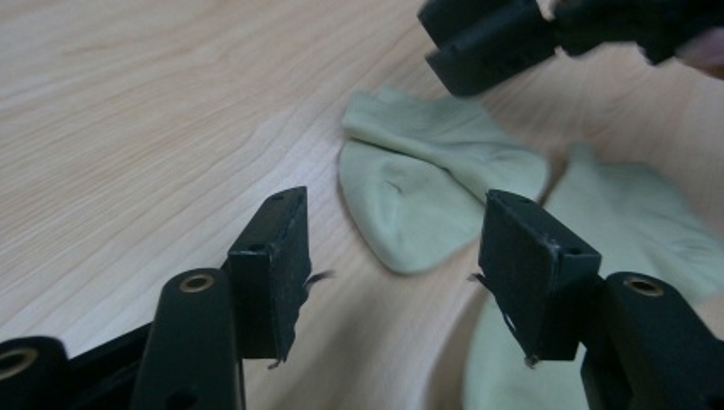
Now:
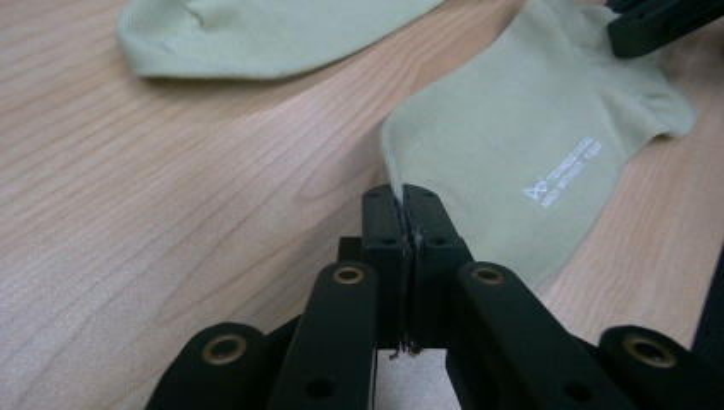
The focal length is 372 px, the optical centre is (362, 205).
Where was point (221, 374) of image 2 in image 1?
on the gripper
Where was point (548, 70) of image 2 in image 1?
[607, 232]
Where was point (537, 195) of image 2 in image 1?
hidden
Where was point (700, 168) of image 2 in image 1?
out of view
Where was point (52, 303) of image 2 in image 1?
out of view
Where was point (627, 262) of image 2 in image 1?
out of view
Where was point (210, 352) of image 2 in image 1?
on the gripper
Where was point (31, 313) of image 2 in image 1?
out of view
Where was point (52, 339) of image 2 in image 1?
out of view
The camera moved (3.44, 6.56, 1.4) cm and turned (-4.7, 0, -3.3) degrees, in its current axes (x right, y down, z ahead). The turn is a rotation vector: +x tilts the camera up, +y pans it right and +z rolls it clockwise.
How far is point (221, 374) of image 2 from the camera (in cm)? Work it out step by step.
In image 1: it moves with the camera, so can't triangulate
Depth ~ 5.3 cm
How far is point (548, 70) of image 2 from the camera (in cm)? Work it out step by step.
In image 1: (607, 232)
Lens distortion: small
Corrected for the turn = (607, 232) rotated by (4.7, 0, 3.3) degrees = (605, 215)
Shift in y = 215 - 70 = 145 px
Pixels from centre = 215 - 205 = 10 px
Depth = (focal length * move down - pixels from centre * move ahead) / shift = (372 * 6.56 - 10 * 1.4) / 145 = (2440.32 - 14) / 145 = 2426.32 / 145 = 16.7 cm
